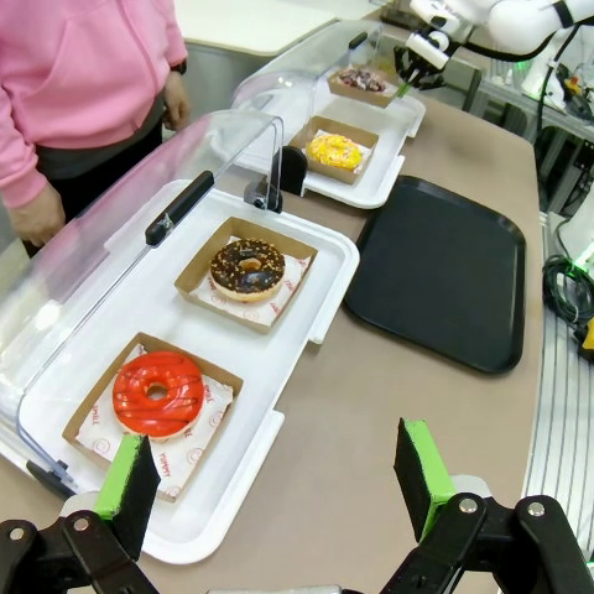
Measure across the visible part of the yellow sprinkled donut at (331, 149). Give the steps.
Physical span: about 9.0 cm
Edge pixels: (309, 144), (361, 155)
Span in the image = sqrt((361 - 309)^2 + (155 - 144)^2) = 53 px
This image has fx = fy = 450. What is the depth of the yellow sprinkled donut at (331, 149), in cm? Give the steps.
Distance = focal length * physical span / span in the image = 450 * 9.0 / 53 = 76.4 cm
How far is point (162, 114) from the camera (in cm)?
77.7
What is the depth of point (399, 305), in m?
0.57
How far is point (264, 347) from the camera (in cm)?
50.6
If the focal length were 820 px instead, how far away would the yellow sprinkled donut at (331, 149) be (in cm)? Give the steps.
Distance = focal length * physical span / span in the image = 820 * 9.0 / 53 = 139.2 cm
